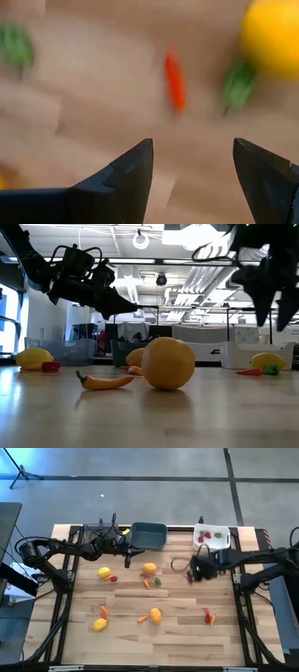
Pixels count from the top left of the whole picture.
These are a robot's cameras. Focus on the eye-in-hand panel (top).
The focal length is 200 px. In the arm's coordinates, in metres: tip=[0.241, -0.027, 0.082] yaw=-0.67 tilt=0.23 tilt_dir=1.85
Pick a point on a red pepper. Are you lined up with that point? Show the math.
Red pepper: pixel (174, 81)
Going straight down, the gripper lands at: (207, 111)
Error right in the picture: about -0.030 m
Error up in the picture: about 0.030 m
Picture right, in the arm's axes = (cos(yaw), sin(yaw)) = (cos(-0.67), sin(-0.67)) = (0.784, -0.621)
Picture up, in the arm's axes = (-sin(yaw), cos(yaw)) = (0.621, 0.784)
Move = error right * picture right + error up * picture up = -0.030 * (0.784, -0.621) + 0.030 * (0.621, 0.784) = (-0.005, 0.042) m
Goal = tip + move = (0.241, -0.027) + (-0.005, 0.042) = (0.236, 0.015) m
Length of the move = sqrt((-0.005)^2 + 0.042^2) = 0.042 m
Lined up (within 0.02 m)? 0.042 >= 0.02, so no
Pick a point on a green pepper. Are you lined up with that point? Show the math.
Green pepper: pixel (238, 84)
Going straight down, the gripper lands at: (207, 111)
Error right in the picture: about 0.026 m
Error up in the picture: about 0.028 m
Picture right, in the arm's axes = (cos(yaw), sin(yaw)) = (cos(-0.67), sin(-0.67)) = (0.784, -0.621)
Picture up, in the arm's axes = (-sin(yaw), cos(yaw)) = (0.621, 0.784)
Move = error right * picture right + error up * picture up = 0.026 * (0.784, -0.621) + 0.028 * (0.621, 0.784) = (0.038, 0.006) m
Goal = tip + move = (0.241, -0.027) + (0.038, 0.006) = (0.279, -0.021) m
Length of the move = sqrt(0.038^2 + 0.006^2) = 0.038 m
Lined up (within 0.02 m)? 0.038 >= 0.02, so no
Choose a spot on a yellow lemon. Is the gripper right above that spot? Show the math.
Yellow lemon: pixel (284, 38)
Going straight down, the gripper lands at: (207, 111)
Error right in the picture: about 0.050 m
Error up in the picture: about 0.060 m
Picture right, in the arm's axes = (cos(yaw), sin(yaw)) = (cos(-0.67), sin(-0.67)) = (0.784, -0.621)
Picture up, in the arm's axes = (-sin(yaw), cos(yaw)) = (0.621, 0.784)
Move = error right * picture right + error up * picture up = 0.050 * (0.784, -0.621) + 0.060 * (0.621, 0.784) = (0.076, 0.016) m
Goal = tip + move = (0.241, -0.027) + (0.076, 0.016) = (0.317, -0.011) m
Length of the move = sqrt(0.076^2 + 0.016^2) = 0.078 m
Lined up (within 0.02 m)? 0.078 >= 0.02, so no
